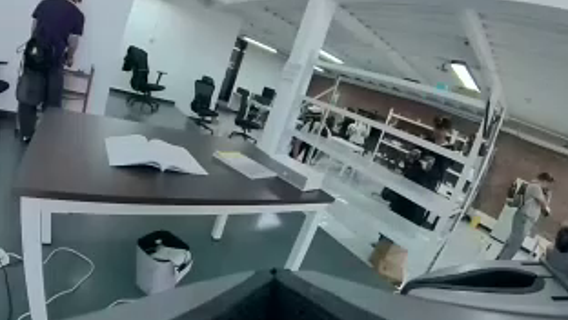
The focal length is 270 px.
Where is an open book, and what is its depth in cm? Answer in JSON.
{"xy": [155, 157], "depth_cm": 98.5}
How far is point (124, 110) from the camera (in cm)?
466.1
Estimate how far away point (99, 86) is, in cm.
292.4
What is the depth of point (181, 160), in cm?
109.5
